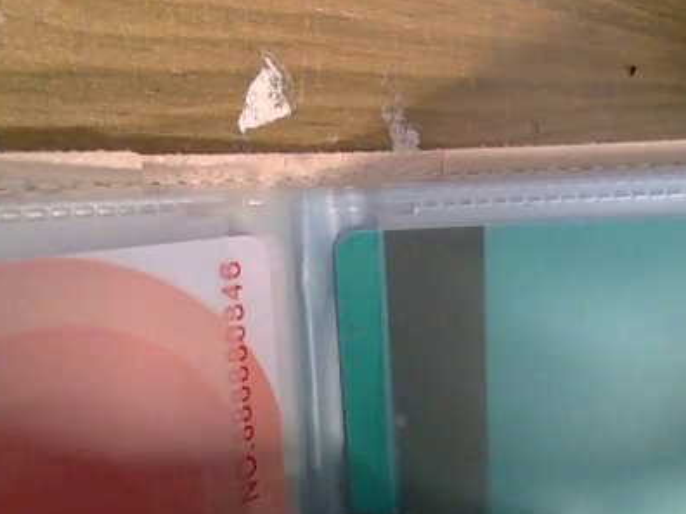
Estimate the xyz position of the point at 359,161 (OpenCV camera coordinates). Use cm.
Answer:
(0.2, -1.3, 9.5)

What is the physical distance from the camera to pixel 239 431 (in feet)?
0.247

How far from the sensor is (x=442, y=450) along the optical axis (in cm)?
8.8

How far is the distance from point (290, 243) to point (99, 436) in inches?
1.20

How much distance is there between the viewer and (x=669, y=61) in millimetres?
152

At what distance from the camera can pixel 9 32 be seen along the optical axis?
0.221 feet

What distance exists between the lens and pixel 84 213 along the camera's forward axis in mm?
67

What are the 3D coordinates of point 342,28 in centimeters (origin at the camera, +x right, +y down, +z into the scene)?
(0.0, -3.0, 9.3)

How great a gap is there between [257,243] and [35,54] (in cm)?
2.8

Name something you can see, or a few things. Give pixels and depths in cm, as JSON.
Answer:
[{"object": "teal credit card", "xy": [629, 417], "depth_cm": 8.7}]

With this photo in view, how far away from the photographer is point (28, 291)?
6.2cm

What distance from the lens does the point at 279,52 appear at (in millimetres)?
87

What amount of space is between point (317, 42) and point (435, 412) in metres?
0.050

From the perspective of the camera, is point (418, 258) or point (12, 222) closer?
point (12, 222)

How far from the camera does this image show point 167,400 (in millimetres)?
69

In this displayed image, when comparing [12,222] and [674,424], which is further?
[674,424]
